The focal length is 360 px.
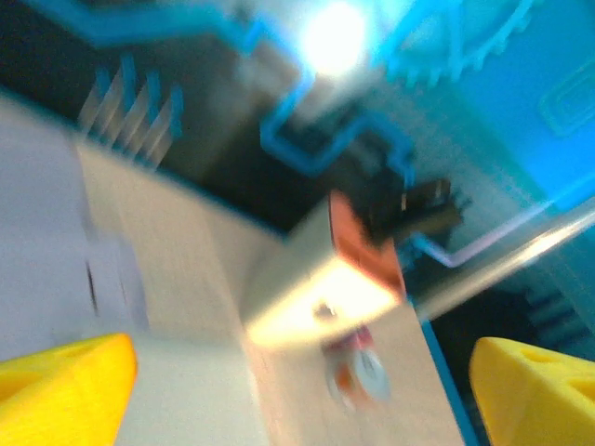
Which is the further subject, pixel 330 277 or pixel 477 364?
pixel 330 277

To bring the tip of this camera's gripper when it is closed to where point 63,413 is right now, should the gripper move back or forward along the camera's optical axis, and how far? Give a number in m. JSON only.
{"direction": "back", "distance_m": 0.025}

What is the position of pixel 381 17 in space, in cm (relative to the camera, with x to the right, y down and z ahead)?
(11.5, -28.0, 48.9)

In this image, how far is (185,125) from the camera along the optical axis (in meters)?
0.56

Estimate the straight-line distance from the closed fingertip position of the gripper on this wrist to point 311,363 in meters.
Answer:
0.50

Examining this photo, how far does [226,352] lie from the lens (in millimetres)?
469

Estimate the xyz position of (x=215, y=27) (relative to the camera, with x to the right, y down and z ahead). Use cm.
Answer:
(-10.9, -25.8, 47.5)

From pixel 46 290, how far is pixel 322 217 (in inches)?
12.72

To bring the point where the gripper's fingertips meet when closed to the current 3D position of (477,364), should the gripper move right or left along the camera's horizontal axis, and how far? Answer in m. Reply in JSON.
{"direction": "right", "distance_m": 0.044}

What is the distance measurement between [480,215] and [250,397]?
612mm

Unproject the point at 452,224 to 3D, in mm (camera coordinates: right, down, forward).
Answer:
(196, 2, 456)

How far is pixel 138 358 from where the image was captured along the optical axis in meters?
0.39

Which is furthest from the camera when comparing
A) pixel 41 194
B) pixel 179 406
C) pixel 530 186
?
pixel 530 186

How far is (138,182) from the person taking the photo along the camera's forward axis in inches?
21.53

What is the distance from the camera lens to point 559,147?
2.219 ft

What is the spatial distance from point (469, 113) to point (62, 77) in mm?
624

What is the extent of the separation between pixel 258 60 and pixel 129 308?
1.213 ft

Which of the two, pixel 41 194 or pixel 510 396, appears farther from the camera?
pixel 41 194

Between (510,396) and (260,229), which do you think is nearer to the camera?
(510,396)

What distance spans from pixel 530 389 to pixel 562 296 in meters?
0.89

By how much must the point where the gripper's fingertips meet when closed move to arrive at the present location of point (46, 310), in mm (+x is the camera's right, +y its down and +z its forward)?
(-253, 54, 266)

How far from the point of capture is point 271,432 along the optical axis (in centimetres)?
44.2

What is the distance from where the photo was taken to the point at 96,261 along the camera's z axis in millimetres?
426

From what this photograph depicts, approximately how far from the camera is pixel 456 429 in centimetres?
70.6

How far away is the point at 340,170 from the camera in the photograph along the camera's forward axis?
0.66m

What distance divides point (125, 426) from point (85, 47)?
0.46 meters

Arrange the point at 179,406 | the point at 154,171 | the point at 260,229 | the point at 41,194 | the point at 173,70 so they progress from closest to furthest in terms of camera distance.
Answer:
the point at 179,406 → the point at 41,194 → the point at 173,70 → the point at 154,171 → the point at 260,229
